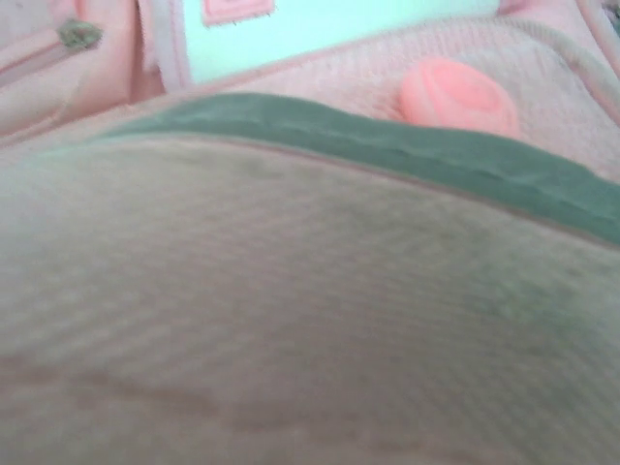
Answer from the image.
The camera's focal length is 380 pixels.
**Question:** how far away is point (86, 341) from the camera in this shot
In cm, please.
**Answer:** 5.7 cm.

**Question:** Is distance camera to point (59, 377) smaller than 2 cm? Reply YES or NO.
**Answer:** NO.

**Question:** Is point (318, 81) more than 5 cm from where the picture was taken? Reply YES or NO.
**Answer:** YES.

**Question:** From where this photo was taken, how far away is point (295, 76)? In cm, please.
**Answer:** 12.3 cm.

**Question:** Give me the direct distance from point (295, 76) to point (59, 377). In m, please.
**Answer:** 0.104 m.

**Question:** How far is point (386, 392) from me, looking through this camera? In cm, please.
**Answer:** 6.4 cm.

